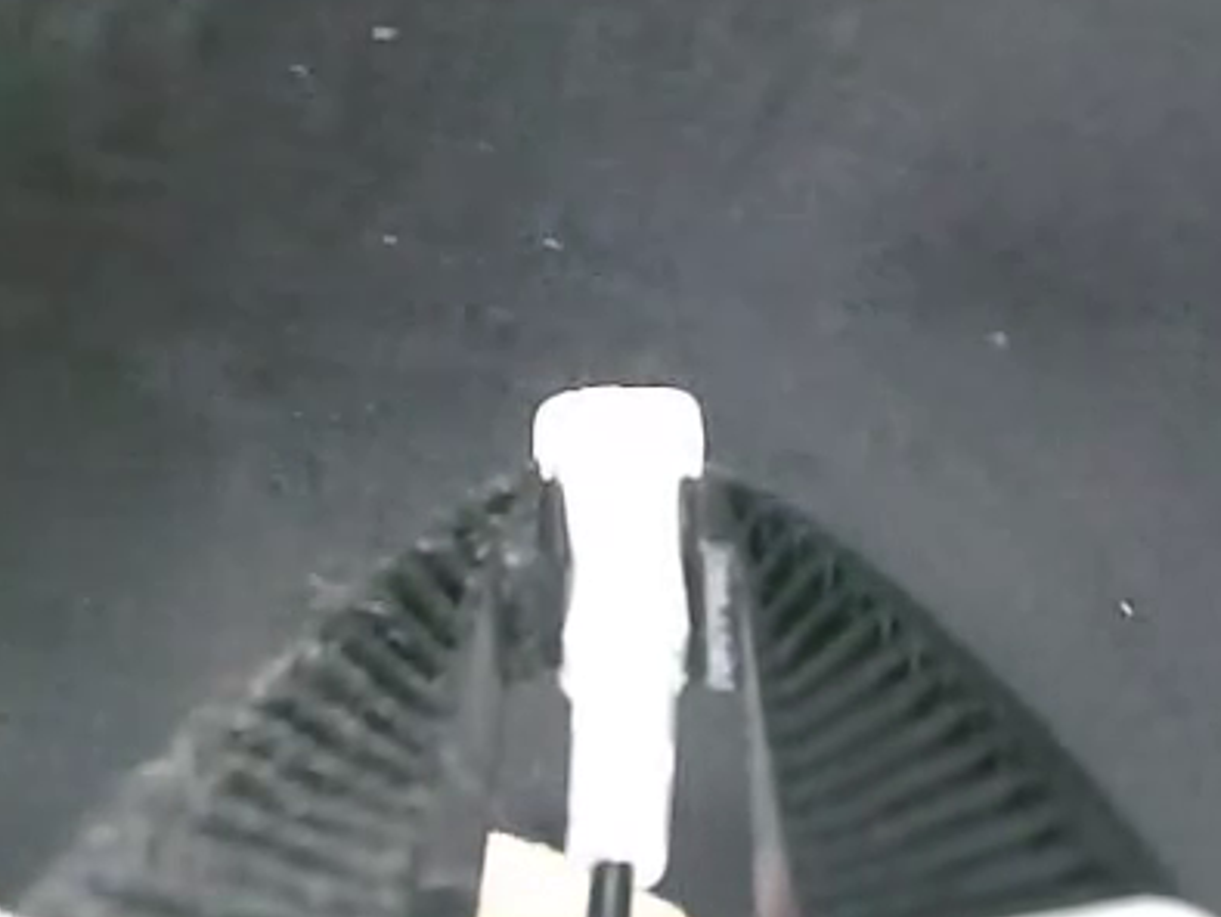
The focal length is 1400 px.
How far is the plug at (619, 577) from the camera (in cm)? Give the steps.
Physical size ≈ 4.0 cm
Opposite edges: (619, 388), (619, 862)
Size in the image = 862 - 388 = 474 px
Distance from the camera = focal length · physical size / size in the image = 1400 · 4.0 / 474 = 11.8 cm
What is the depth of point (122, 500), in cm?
19.9
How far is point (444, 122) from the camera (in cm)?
17.9
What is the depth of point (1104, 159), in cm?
18.0
